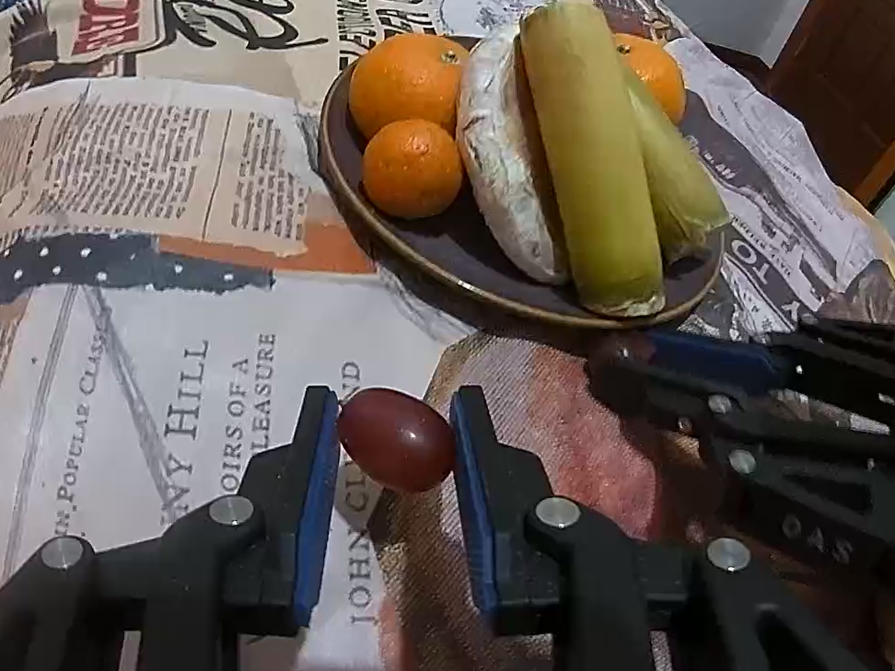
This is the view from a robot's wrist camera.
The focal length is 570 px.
[request] Between the brown plate at (455, 247) and the small dark-red oval fruit at (389, 433), how far is it? Roughly is fine. Say it as you would aloud.
[reply] eleven centimetres
[request] Which is farther out, the small dark-red oval fruit or the brown plate?
[reply] the brown plate
[request] Does the width of the small dark-red oval fruit exceed 4 centimetres?
[reply] no
